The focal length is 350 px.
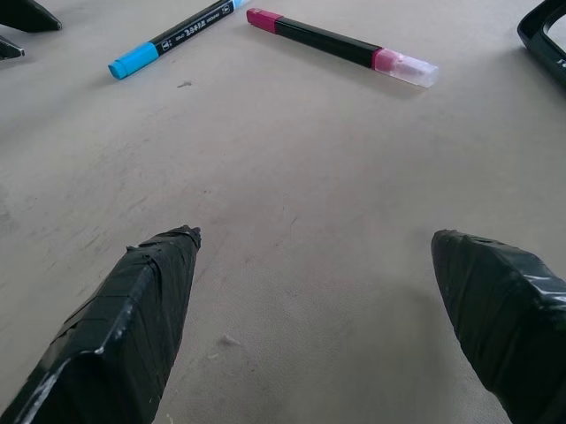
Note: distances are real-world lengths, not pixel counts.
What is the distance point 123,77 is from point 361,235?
18.7 cm

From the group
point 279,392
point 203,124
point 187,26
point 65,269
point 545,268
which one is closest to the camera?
point 545,268

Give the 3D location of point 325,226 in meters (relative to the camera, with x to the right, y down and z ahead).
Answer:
(0.017, 0.005, 0.125)

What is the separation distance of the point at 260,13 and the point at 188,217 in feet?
0.563

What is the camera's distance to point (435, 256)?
0.104 meters

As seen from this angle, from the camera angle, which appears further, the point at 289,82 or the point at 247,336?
the point at 289,82

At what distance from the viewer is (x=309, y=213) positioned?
0.130 m

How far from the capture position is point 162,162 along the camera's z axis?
0.532 ft

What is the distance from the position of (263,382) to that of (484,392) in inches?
2.11

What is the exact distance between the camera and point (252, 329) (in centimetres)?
10.3

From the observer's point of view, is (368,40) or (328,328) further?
(368,40)

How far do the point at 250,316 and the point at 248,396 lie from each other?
2.2 centimetres

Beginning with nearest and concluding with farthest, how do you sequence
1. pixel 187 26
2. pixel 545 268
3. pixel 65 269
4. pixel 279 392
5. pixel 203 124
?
pixel 545 268 < pixel 279 392 < pixel 65 269 < pixel 203 124 < pixel 187 26

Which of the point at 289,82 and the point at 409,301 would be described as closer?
the point at 409,301

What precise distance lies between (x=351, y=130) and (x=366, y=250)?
66 millimetres

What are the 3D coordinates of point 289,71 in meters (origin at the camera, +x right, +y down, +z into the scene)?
(0.006, -0.081, 0.200)

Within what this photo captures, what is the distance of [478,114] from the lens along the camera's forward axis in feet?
0.504

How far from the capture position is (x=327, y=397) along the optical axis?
88mm

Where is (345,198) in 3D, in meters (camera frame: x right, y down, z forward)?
(0.025, -0.005, 0.132)

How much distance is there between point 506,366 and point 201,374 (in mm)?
74

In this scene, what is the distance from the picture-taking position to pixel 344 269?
0.112m

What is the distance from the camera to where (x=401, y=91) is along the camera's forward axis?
0.566ft

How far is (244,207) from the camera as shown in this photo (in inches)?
5.38
